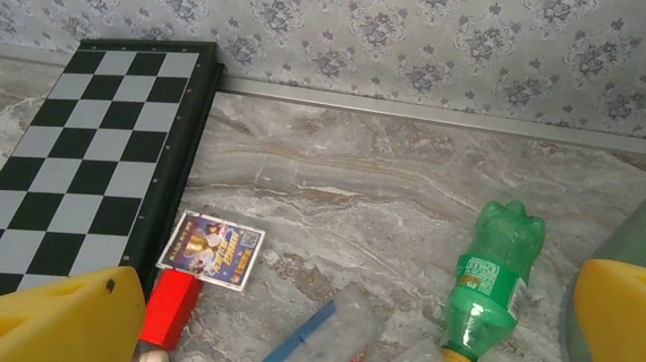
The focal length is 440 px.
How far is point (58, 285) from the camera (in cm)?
8.2
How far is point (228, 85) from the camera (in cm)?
58.6
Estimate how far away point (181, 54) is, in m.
0.549
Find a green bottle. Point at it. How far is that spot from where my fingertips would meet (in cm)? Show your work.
Where the fingertips would meet: pixel (360, 285), depth: about 9.3 cm
Green bottle: pixel (493, 270), depth: about 36.6 cm
Forward = object depth - fingertip depth = 36.6 - 9.3 = 27.3 cm
Right of the fingertips: about 11.4 cm
Down from the fingertips: about 9.2 cm
Total distance = sqrt(forward^2 + right^2 + down^2) = sqrt(27.3^2 + 11.4^2 + 9.2^2) = 31.0 cm
